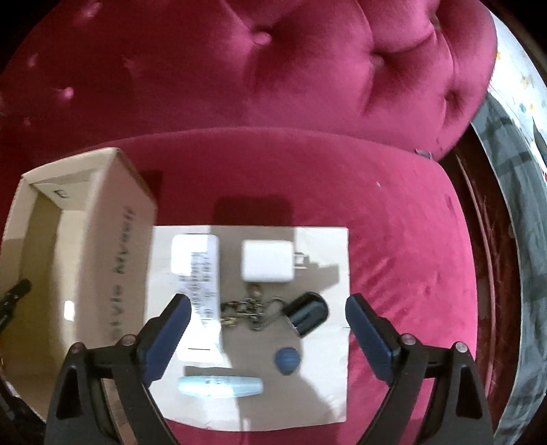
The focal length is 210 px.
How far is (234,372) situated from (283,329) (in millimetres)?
72

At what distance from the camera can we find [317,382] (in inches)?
7.35

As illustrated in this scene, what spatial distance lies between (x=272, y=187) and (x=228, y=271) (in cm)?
11.7

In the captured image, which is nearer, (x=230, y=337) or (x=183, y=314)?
(x=183, y=314)

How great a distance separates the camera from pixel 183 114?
27.7cm

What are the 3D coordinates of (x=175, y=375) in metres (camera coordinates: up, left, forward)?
(-0.151, 0.103, 0.176)

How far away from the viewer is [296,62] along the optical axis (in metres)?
0.22

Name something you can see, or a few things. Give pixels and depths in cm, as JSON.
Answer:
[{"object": "tangled metal keychain", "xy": [244, 309], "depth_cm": 20.5}, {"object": "white paper sheet", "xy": [328, 383], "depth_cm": 18.7}, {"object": "larger white plug adapter", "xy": [267, 261], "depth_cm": 20.2}]

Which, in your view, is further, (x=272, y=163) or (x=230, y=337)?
(x=272, y=163)

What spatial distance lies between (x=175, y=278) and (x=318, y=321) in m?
0.14

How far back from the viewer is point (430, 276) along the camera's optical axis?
0.24m

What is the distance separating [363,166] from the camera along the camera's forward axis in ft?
0.94

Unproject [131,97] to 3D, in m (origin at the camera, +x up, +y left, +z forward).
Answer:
(0.221, 0.222, 0.225)

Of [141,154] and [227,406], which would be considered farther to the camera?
[141,154]

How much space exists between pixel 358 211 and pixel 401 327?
0.16 meters

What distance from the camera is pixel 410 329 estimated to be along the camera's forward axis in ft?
0.70

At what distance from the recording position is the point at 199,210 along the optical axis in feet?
0.79

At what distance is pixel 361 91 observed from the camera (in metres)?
0.25
